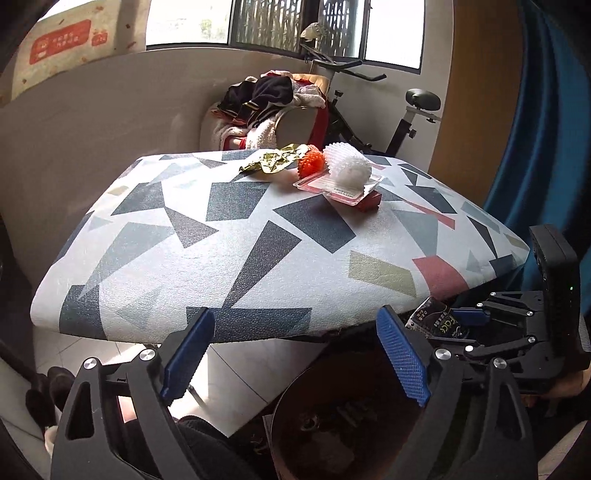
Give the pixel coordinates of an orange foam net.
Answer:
(310, 166)

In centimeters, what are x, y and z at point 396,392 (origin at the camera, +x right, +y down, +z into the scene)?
(18.2, 26.0, 31.1)

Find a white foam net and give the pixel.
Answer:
(351, 170)

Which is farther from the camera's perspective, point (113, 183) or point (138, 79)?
point (138, 79)

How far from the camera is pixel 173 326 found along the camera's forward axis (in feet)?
0.584

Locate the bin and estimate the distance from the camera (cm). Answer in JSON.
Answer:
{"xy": [332, 417], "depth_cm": 36.3}

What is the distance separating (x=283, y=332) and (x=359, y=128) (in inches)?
62.60

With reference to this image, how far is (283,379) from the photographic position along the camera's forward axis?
583mm

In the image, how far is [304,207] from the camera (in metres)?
0.365

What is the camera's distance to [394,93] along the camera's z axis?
1.126 metres

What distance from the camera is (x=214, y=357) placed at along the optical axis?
2.015ft

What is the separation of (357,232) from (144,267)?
0.943ft

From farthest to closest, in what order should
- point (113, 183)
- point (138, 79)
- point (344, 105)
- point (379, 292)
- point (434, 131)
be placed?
1. point (344, 105)
2. point (434, 131)
3. point (138, 79)
4. point (113, 183)
5. point (379, 292)

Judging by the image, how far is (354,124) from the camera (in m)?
1.423

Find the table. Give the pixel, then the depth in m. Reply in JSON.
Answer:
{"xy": [240, 240], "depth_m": 0.282}

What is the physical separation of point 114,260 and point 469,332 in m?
0.425

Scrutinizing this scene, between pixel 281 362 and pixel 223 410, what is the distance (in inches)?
9.26

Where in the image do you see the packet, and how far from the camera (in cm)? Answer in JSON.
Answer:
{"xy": [441, 323], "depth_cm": 17.9}

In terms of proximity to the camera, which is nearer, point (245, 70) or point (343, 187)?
point (343, 187)

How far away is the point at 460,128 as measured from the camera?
597 millimetres

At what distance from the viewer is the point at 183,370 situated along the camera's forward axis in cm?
7.3

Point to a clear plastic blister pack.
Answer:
(338,188)

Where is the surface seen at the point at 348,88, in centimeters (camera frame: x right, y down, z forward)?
(39.5, -113.0, 131.5)
